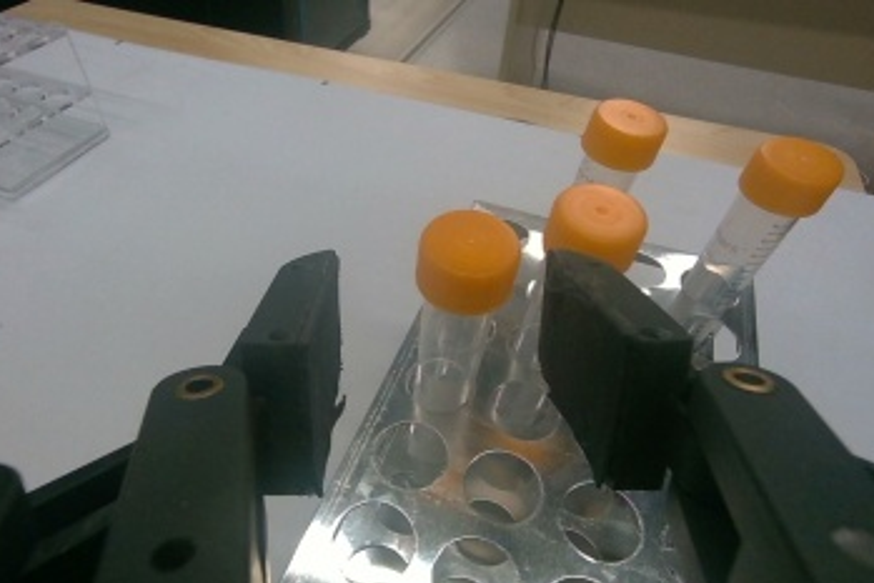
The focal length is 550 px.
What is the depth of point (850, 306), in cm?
27.8
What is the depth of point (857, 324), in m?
0.271
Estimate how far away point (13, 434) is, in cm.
21.7
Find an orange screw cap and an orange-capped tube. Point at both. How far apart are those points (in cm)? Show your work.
Orange screw cap: at (597, 223), depth: about 11.5 cm
Orange-capped tube: at (467, 246), depth: about 10.8 cm
Offset across the image: about 2.9 cm
Depth offset = 11.5 - 10.8 = 0.7 cm
Straight-line distance = sqrt(offset across the image^2 + depth offset^2) = sqrt(2.9^2 + 0.7^2) = 3.0 cm
